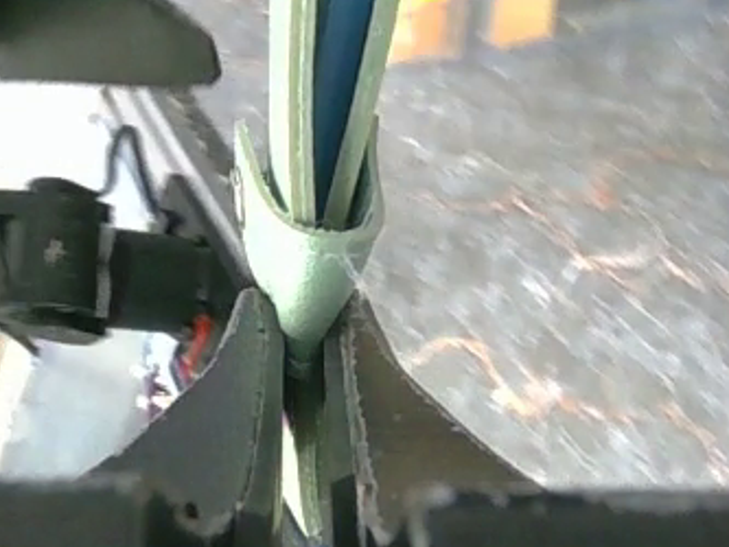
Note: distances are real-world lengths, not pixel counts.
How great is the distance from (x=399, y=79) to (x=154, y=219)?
0.27 m

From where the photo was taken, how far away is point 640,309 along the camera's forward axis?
0.34 metres

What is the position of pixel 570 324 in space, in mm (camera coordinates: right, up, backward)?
(78, -19, -368)

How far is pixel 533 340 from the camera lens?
382 millimetres

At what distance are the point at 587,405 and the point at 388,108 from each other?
194 mm

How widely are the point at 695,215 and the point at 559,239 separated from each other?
62 mm

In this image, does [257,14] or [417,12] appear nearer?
[417,12]

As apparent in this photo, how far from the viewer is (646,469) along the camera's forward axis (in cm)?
33.4

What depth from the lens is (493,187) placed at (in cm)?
41.0

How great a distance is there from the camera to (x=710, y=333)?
1.044 ft

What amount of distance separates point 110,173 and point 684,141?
21.89 inches

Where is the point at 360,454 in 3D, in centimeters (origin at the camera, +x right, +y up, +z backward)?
(-0.1, -1.6, -8.4)

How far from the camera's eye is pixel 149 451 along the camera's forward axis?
8.4 cm

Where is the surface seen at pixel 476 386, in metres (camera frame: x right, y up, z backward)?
(0.046, -0.047, -0.407)

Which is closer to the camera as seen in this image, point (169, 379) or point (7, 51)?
point (7, 51)

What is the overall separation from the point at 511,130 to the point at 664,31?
0.08 m

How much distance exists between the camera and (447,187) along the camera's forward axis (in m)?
0.43

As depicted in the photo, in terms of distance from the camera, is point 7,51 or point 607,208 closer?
point 7,51

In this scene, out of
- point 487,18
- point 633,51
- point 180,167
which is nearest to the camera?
point 633,51

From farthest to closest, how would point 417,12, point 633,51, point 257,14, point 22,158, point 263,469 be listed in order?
point 22,158
point 257,14
point 417,12
point 633,51
point 263,469

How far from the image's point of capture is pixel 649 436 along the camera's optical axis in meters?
0.33

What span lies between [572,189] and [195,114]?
37.2 cm

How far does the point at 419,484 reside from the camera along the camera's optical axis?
77 mm
